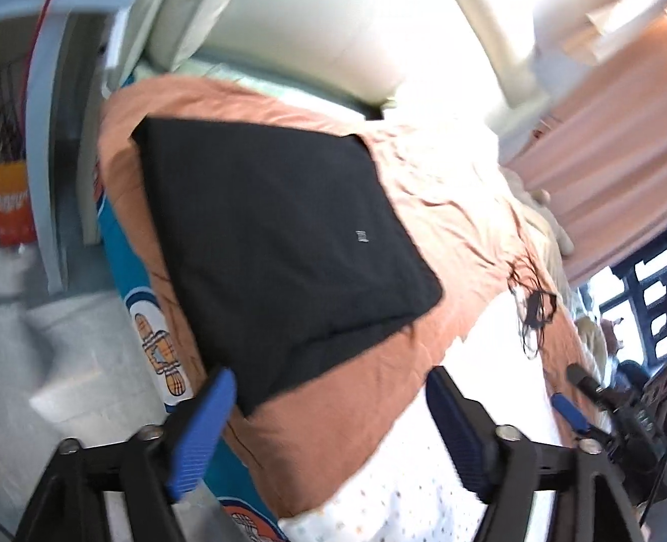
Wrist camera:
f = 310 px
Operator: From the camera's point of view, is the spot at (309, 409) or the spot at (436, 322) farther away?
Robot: The spot at (436, 322).
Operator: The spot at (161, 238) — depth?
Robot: I'd say 20.4 centimeters.
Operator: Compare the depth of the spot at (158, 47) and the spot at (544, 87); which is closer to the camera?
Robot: The spot at (158, 47) is nearer the lens.
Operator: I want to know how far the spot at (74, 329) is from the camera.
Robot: Roughly 44.5 centimeters.
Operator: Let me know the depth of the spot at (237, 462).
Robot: I'd estimate 26.3 centimeters.
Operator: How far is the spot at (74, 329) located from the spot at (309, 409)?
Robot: It's about 52.3 centimeters.
